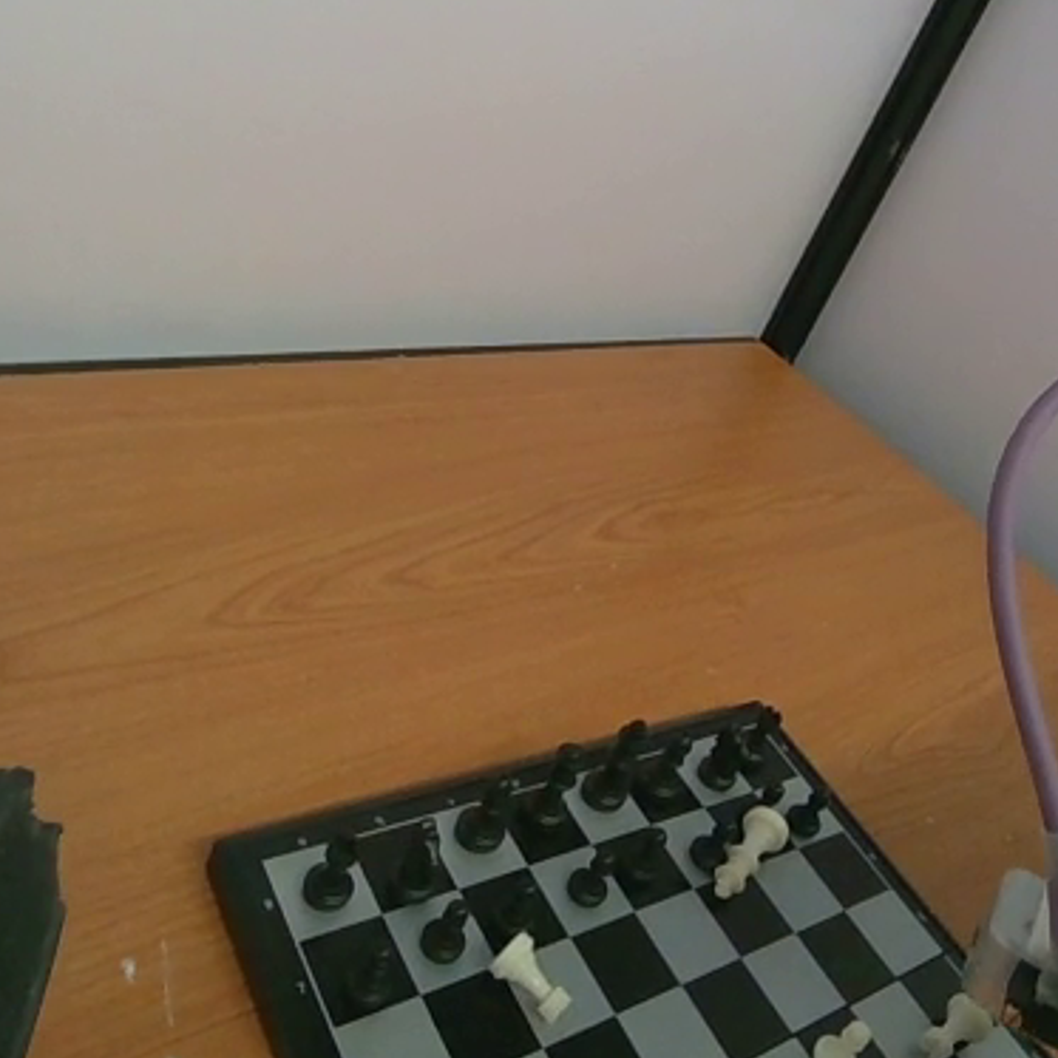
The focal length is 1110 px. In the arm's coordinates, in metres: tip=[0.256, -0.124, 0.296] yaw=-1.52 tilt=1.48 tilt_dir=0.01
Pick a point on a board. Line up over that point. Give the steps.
Board: pixel (710, 997)
Where the gripper would land: below the image
Error right in the image ≈ 0.151 m
Error up in the image ≈ 0.184 m
Image right, in the arm's axes = (cos(yaw), sin(yaw)) = (cos(-1.52), sin(-1.52)) = (0.051, -0.999)
Image up, in the arm's axes = (-sin(yaw), cos(yaw)) = (0.999, 0.051)
Move = error right × image right + error up × image up = 0.151 × (0.051, -0.999) + 0.184 × (0.999, 0.051) = (0.192, -0.141) m
Goal = tip + move = (0.256, -0.124) + (0.192, -0.141) = (0.448, -0.265) m
Distance to move = √(0.192² + (-0.141)²) = 0.238 m
Lined up before moving (within 0.02 m)? 0.238 ≥ 0.02, so no
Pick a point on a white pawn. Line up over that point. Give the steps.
White pawn: pixel (835, 1053)
Where the gripper would land: below the image
Error right in the image ≈ 0.197 m
Error up in the image ≈ 0.168 m
Image right, in the arm's axes = (cos(yaw), sin(yaw)) = (cos(-1.52), sin(-1.52)) = (0.051, -0.999)
Image up, in the arm's axes = (-sin(yaw), cos(yaw)) = (0.999, 0.051)
Move = error right × image right + error up × image up = 0.197 × (0.051, -0.999) + 0.168 × (0.999, 0.051) = (0.178, -0.188) m
Goal = tip + move = (0.256, -0.124) + (0.178, -0.188) = (0.434, -0.312) m
Distance to move = √(0.178² + (-0.188)²) = 0.259 m
Lined up before moving (within 0.02 m)? 0.259 ≥ 0.02, so no
